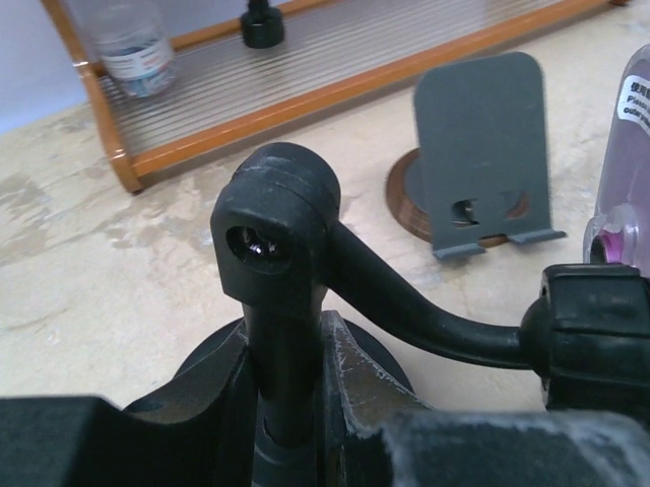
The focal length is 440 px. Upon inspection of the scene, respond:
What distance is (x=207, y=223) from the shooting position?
0.28 metres

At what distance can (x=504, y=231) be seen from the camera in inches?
9.49

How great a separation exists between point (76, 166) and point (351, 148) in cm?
21.6

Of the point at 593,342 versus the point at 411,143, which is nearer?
the point at 593,342

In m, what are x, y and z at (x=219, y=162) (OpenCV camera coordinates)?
(-0.078, -0.060, 0.324)

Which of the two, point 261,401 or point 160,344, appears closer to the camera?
point 261,401

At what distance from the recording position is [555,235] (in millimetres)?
230

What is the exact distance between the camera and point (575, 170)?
284mm

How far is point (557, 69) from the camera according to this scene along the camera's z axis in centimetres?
36.1

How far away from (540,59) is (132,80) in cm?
34.0

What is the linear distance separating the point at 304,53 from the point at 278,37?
29 millimetres

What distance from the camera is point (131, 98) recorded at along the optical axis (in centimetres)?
36.0

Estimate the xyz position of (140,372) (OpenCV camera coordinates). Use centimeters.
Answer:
(-9.4, 6.6, 22.0)

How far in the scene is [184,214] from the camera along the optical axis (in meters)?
0.29

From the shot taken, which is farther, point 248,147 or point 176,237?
point 248,147

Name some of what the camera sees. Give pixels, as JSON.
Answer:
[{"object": "black phone stand", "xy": [279, 228]}]

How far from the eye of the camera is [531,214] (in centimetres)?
23.9

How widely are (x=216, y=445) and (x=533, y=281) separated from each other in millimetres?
212
